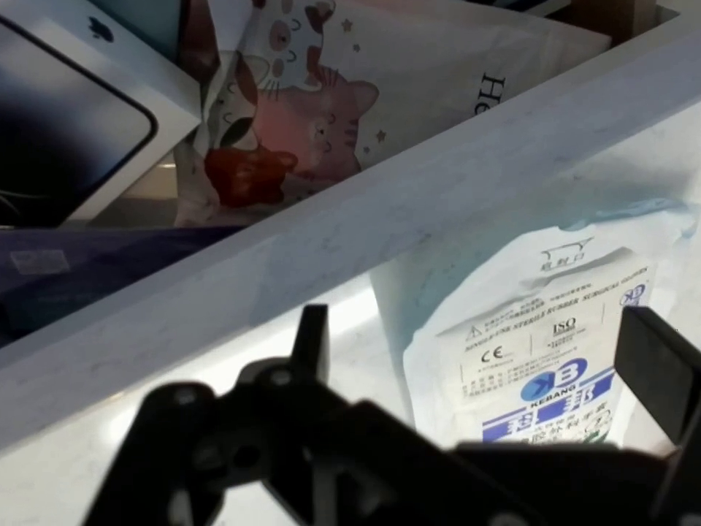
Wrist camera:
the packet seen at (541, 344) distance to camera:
8.7 inches
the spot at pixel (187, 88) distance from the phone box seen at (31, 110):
2.4 inches
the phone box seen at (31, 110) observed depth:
8.6 inches
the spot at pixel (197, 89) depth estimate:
9.9 inches
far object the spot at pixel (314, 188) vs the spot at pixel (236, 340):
the spot at pixel (314, 188)
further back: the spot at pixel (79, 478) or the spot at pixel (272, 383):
the spot at pixel (79, 478)
